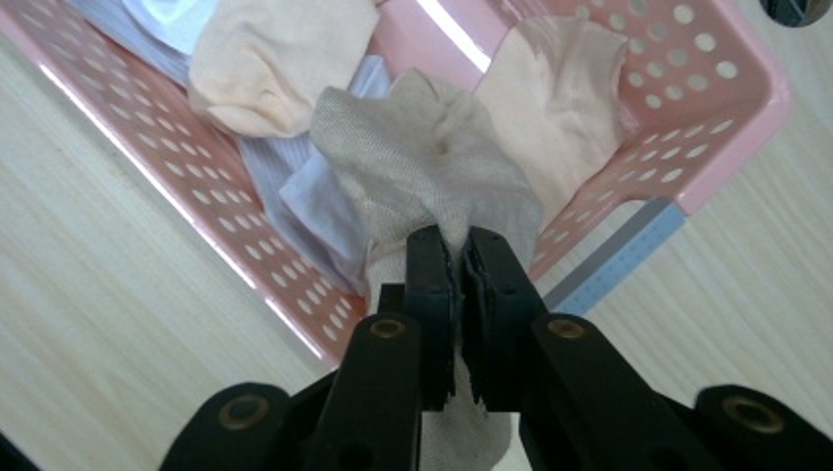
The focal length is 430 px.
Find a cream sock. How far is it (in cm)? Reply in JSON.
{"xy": [281, 48], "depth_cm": 20.9}
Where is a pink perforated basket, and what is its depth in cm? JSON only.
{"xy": [704, 89], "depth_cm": 19.4}
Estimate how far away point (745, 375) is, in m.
0.263
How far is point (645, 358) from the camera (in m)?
0.258
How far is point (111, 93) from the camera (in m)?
0.171
